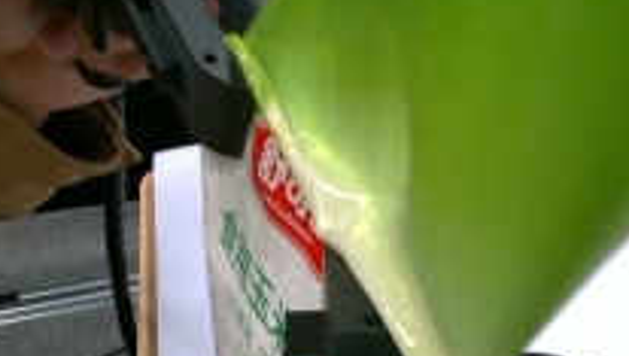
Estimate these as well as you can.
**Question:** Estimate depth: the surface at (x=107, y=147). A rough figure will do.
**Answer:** 34 centimeters

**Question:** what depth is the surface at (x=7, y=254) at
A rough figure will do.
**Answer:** 160 centimeters

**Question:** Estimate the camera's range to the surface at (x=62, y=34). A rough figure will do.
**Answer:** 25 centimeters

